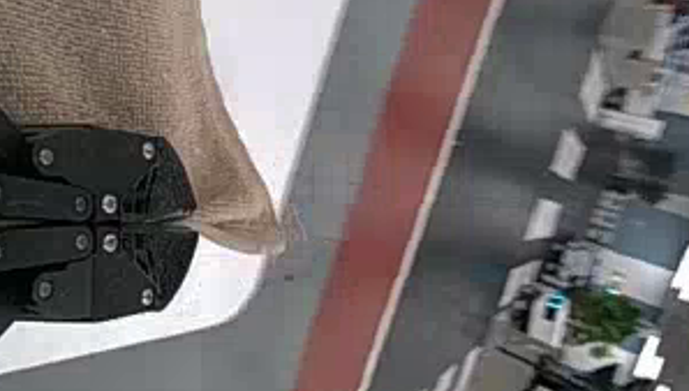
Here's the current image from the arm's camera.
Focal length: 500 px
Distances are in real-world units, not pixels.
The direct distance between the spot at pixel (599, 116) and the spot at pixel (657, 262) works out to 7.94 meters.
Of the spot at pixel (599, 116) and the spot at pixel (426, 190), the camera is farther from the spot at pixel (599, 116).
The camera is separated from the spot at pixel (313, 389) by 2.55 meters.
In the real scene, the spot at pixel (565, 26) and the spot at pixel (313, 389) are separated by 3.74 meters, point to point.
